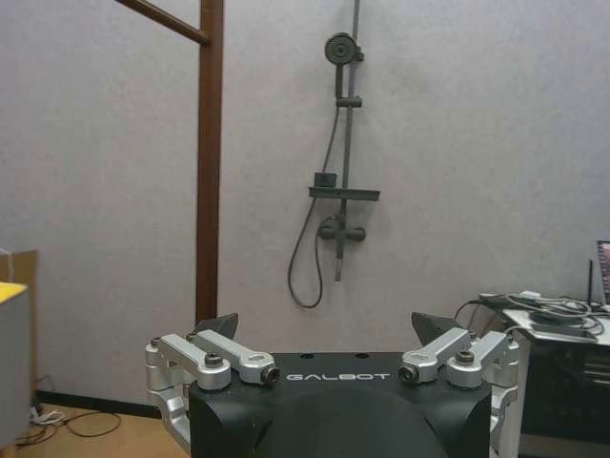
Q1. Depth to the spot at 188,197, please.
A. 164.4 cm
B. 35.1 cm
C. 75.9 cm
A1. A

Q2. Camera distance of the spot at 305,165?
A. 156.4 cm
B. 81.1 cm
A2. A

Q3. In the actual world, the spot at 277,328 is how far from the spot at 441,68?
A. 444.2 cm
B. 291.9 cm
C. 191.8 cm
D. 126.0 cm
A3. D

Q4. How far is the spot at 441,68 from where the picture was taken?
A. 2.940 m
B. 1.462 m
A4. B

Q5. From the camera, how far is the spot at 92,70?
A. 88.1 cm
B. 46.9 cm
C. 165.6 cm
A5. C

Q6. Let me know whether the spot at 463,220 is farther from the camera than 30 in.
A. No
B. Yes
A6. B

